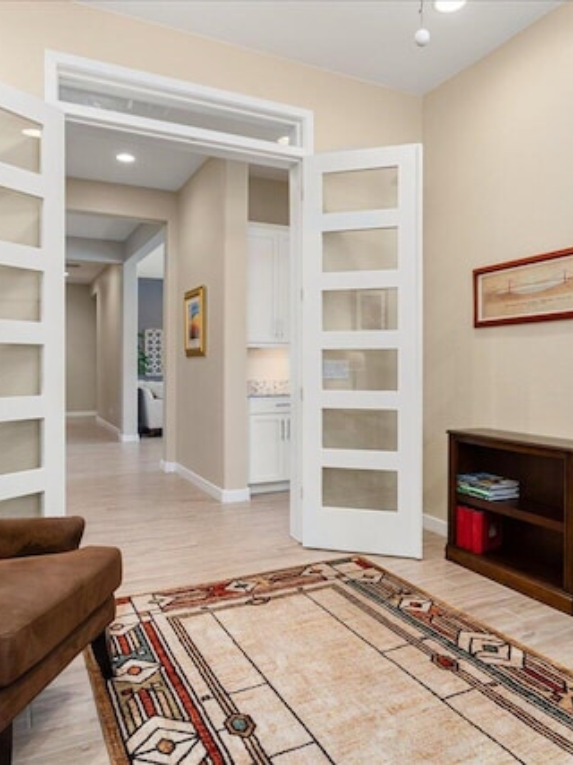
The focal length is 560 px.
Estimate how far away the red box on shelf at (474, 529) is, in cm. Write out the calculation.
Edge pixels: (475, 508), (475, 554)
True size ≈ 26.6 cm
Apparent size = 554 - 508 = 46 px
Depth = focal length · true size / apparent size = 560 · 26.6 / 46 = 323.8 cm
